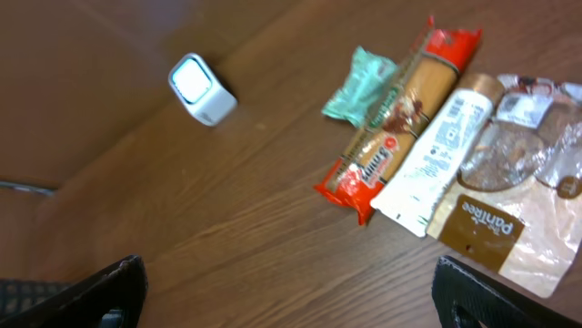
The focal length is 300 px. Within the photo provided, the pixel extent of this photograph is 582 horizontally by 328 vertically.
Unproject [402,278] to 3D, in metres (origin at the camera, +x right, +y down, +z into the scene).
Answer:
(0.148, 0.150, 0.380)

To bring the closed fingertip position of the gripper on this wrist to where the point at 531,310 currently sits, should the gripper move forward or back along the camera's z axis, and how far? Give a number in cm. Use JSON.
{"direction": "back", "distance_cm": 3.4}

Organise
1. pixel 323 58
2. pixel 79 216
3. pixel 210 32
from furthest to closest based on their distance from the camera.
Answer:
1. pixel 79 216
2. pixel 210 32
3. pixel 323 58

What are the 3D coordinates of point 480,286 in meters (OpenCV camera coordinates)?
(0.047, 0.030, 0.072)

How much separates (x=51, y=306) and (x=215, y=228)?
1.697 feet

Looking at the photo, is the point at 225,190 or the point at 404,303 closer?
the point at 404,303

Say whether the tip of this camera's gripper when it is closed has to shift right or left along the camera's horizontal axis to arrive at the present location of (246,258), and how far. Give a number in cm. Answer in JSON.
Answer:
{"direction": "left", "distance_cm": 7.1}

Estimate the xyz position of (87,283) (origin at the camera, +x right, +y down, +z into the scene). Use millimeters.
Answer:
(-49, 30, 72)

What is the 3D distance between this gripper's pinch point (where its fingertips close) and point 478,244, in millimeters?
333

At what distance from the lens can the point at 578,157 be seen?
1.013 ft

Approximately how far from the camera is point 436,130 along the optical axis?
15.08 inches

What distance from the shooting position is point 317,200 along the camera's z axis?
0.473 m

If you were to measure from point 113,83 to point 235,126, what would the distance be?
329 mm

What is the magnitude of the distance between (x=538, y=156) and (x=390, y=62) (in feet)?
0.766

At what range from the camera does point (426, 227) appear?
370mm

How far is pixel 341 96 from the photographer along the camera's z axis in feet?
1.575

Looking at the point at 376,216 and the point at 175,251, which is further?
the point at 175,251

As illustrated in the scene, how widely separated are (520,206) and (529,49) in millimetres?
213

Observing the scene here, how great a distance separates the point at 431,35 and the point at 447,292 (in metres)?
0.415

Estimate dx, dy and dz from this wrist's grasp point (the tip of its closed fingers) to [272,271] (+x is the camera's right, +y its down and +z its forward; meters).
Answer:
(-0.026, 0.141, 0.384)

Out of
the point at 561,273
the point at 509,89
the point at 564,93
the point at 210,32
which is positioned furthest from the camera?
the point at 210,32

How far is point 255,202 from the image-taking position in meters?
0.533

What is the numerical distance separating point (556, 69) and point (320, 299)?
1.400ft

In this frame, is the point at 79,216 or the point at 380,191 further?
the point at 79,216

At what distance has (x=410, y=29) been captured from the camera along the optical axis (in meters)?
0.477

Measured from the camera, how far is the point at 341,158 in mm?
435

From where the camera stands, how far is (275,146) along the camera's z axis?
0.547m
